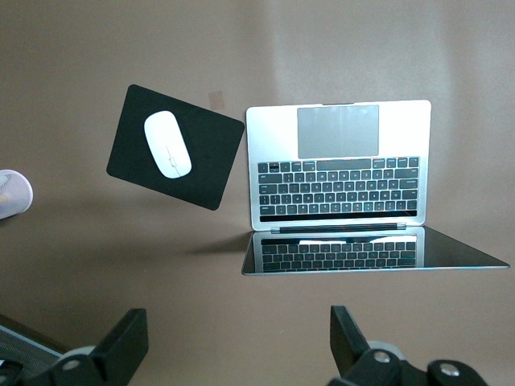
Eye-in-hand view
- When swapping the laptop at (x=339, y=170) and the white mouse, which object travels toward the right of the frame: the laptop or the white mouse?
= the white mouse
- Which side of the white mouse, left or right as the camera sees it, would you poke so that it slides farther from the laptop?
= right
